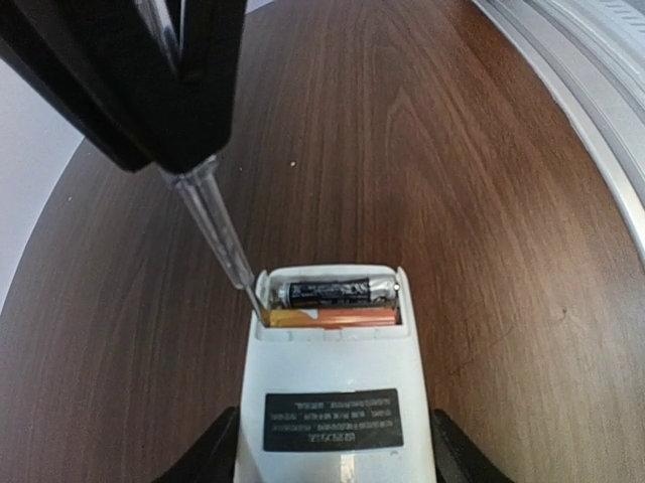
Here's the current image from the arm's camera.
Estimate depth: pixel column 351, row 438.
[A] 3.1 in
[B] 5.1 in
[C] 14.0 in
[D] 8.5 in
[A] 3.1 in
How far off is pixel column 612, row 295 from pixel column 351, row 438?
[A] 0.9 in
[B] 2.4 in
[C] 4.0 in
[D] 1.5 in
[C] 4.0 in
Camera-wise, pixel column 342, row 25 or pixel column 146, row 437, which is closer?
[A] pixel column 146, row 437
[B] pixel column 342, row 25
[A] pixel column 146, row 437
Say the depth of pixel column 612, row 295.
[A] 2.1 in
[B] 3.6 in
[B] 3.6 in
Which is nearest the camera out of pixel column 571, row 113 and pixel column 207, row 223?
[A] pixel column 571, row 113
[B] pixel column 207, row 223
[B] pixel column 207, row 223
